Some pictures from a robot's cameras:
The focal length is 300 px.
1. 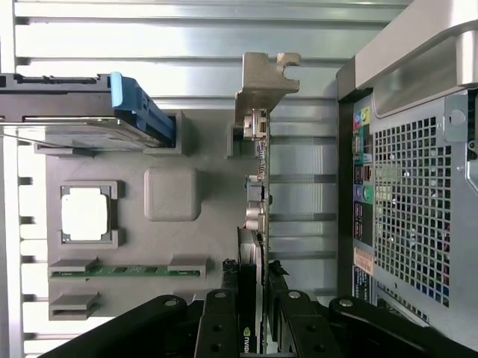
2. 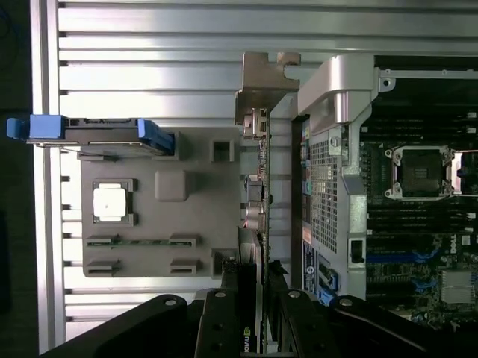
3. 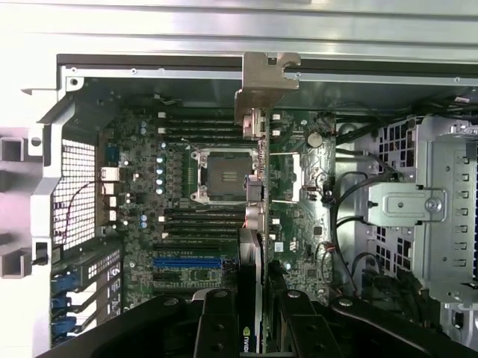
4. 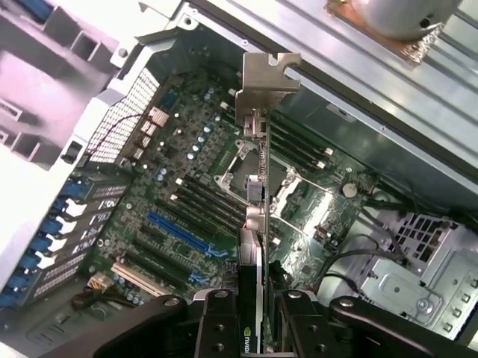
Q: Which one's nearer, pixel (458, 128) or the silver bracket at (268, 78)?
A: the silver bracket at (268, 78)
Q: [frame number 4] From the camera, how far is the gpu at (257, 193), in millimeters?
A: roughly 153 mm
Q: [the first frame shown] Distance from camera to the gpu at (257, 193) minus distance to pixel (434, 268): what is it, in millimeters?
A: roughly -24 mm
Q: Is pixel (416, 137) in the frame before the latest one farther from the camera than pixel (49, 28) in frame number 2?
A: no
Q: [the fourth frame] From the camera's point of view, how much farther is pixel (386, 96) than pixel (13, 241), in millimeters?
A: roughly 173 mm
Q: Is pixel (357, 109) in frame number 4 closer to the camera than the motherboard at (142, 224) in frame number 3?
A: yes
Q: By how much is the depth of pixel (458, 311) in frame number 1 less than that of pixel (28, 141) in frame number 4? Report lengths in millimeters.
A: 222 mm
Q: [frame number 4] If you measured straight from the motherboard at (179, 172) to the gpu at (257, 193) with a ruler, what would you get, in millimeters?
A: roughly 256 mm
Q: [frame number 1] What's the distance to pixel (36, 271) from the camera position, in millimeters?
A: roughly 298 mm
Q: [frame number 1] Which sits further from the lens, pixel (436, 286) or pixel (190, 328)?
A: pixel (436, 286)
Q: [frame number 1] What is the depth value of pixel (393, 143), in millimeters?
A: roughly 218 mm
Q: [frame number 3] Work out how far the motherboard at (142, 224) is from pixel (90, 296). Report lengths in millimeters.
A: roughly 106 mm
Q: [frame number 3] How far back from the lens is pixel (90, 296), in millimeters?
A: roughly 310 mm
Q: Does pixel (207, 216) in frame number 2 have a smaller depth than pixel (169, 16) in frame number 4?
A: no
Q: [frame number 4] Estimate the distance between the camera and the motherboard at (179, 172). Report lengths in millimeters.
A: roughly 393 mm
